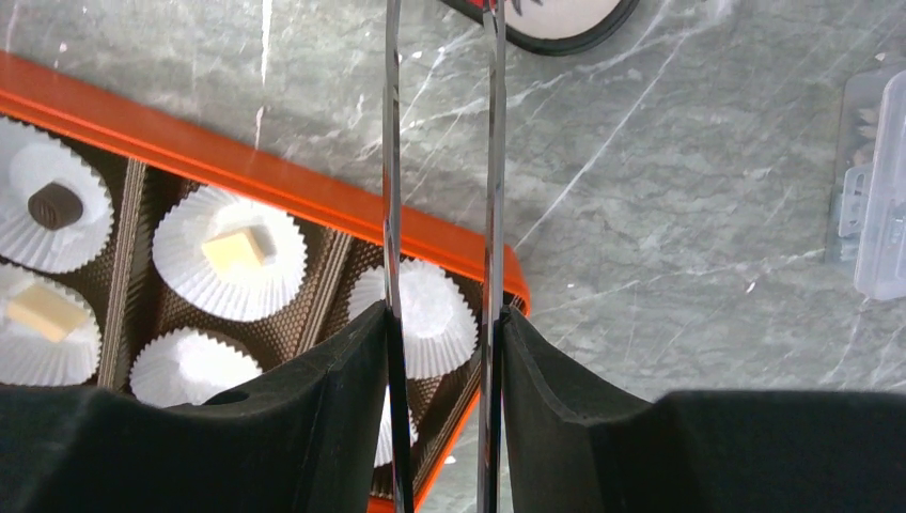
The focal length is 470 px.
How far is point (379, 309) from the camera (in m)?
0.136
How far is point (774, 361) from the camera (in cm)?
35.5
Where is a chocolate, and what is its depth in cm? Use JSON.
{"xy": [55, 203], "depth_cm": 25.9}
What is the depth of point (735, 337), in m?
0.343
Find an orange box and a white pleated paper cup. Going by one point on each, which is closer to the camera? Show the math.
Orange box: at (45, 98), depth: about 21.4 cm
White pleated paper cup: at (244, 298), depth: about 28.8 cm
Compare the depths: 21.4 < 28.8
Closer to the camera: orange box
